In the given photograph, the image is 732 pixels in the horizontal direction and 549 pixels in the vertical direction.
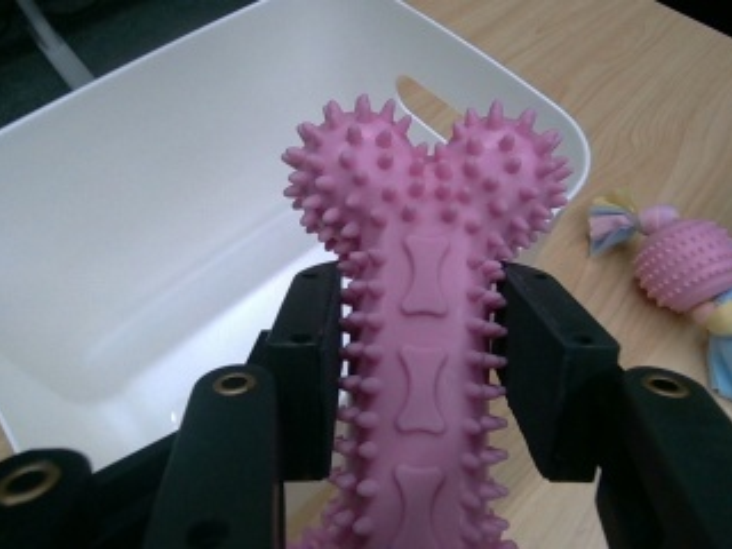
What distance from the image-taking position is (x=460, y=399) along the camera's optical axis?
75 mm

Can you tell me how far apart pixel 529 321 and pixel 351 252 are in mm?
31

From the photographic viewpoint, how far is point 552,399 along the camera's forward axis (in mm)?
72

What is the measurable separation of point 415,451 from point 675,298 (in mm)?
282

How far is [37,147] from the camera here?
0.219 metres

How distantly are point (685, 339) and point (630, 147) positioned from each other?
16.1 centimetres

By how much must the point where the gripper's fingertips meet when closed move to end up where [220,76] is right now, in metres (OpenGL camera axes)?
(-0.086, 0.111, -0.145)

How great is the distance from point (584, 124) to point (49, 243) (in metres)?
0.384

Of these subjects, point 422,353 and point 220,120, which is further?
point 220,120

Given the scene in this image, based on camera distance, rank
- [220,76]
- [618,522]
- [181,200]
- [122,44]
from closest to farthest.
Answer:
[618,522] → [220,76] → [181,200] → [122,44]

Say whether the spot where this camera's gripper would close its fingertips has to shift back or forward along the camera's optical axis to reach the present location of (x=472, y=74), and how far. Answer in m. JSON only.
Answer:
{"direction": "forward", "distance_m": 0.119}

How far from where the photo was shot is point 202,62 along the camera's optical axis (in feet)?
0.810

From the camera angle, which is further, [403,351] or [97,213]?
[97,213]

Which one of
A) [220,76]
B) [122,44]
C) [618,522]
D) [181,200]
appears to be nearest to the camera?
[618,522]

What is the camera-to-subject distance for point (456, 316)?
0.078 meters

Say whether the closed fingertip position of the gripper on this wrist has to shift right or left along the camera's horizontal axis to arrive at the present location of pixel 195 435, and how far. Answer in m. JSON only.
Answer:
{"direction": "left", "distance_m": 0.030}

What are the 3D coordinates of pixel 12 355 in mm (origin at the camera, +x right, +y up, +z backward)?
(-182, -42, -255)

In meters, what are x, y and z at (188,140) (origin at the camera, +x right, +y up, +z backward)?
(-0.097, 0.073, -0.271)

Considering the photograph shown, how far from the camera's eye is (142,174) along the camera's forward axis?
266mm

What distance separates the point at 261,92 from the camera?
281mm

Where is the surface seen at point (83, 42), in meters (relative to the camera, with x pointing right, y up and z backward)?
(-0.842, 0.693, -1.480)

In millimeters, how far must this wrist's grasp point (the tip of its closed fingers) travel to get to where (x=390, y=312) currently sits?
36

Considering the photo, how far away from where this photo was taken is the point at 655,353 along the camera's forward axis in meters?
0.308

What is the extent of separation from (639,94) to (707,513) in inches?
17.85

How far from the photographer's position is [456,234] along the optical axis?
0.264 feet

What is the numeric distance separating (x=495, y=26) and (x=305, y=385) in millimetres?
479
